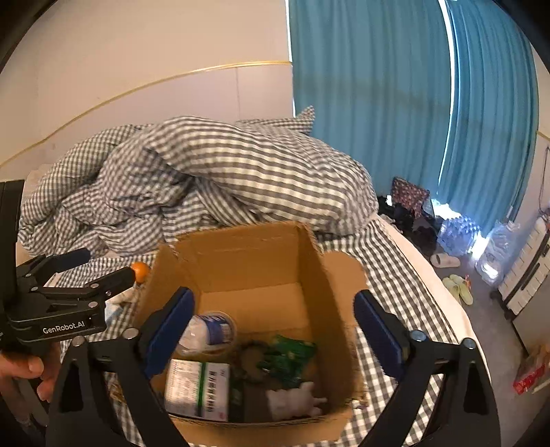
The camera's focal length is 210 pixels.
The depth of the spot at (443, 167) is 62.8 in.
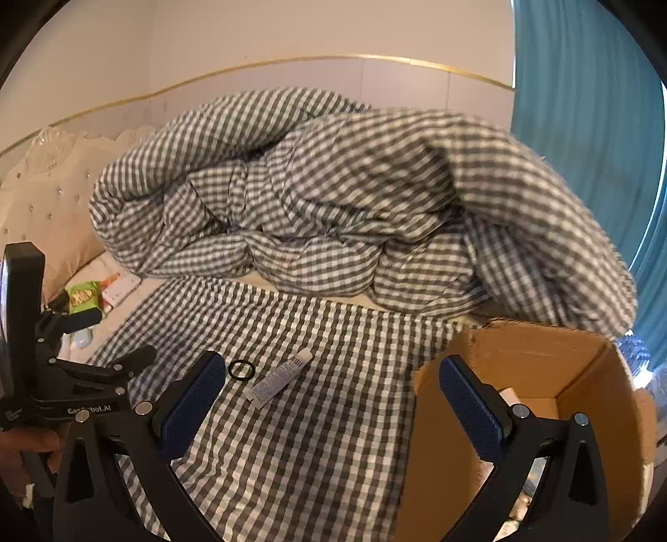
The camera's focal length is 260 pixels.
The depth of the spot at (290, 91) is 16.2 in.
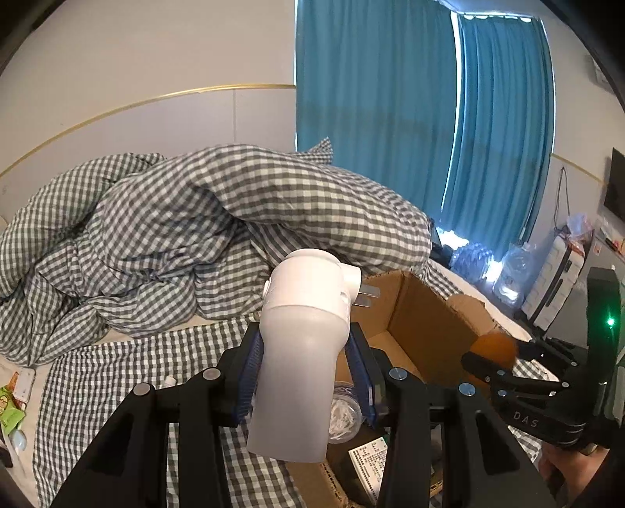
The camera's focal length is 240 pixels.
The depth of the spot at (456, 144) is 66.8 in.
